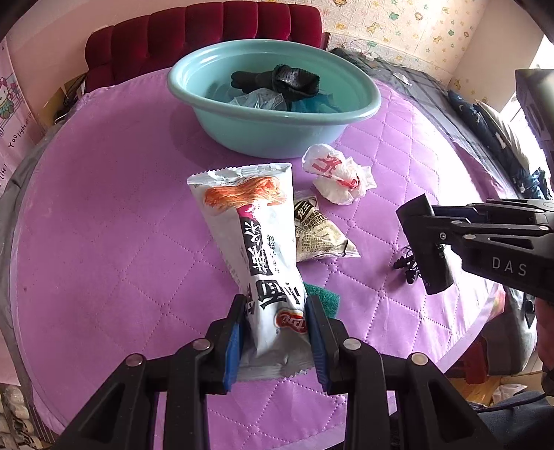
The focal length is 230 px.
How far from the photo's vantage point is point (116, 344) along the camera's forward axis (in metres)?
0.151

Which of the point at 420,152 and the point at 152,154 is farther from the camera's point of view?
the point at 420,152

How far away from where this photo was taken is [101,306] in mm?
164

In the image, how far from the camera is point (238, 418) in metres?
0.140

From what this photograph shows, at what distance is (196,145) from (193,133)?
0.090 ft

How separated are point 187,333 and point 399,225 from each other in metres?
0.261

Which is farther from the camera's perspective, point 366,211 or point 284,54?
point 284,54

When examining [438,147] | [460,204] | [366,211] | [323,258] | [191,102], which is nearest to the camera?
[191,102]

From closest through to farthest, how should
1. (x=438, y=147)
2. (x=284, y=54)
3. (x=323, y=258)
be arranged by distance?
(x=323, y=258) → (x=284, y=54) → (x=438, y=147)

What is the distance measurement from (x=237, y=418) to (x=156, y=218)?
0.698ft

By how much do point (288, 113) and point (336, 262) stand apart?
0.493ft

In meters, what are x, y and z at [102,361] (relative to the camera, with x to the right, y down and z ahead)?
(-0.168, 0.125, 0.139)

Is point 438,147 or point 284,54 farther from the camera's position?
point 438,147

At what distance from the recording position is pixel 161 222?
0.218 m

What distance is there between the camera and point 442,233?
0.121m

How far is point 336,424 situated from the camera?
14.4 cm

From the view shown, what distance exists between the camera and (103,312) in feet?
0.532

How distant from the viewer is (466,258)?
0.088 metres

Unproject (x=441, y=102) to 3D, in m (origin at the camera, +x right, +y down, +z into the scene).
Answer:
(1.173, -0.910, 1.133)

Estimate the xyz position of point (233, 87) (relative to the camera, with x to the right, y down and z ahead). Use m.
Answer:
(-0.070, -0.228, 0.322)

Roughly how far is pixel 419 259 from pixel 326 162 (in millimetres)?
129

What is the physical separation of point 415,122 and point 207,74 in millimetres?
405

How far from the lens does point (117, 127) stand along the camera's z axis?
279mm
